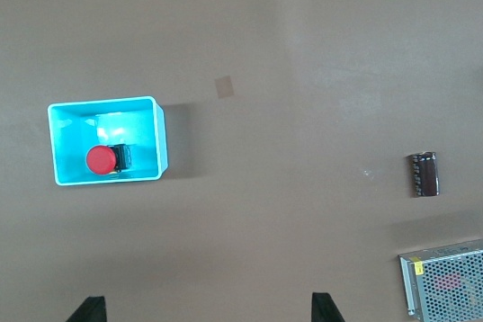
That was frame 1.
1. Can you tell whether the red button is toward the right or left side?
left
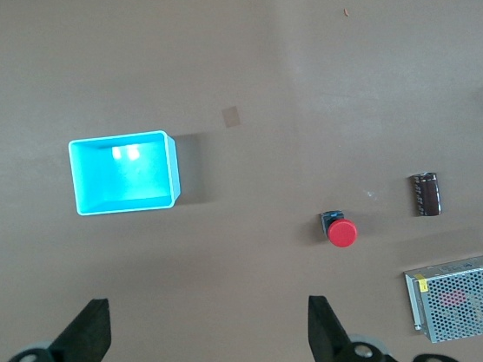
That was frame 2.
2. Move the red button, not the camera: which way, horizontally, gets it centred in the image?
left
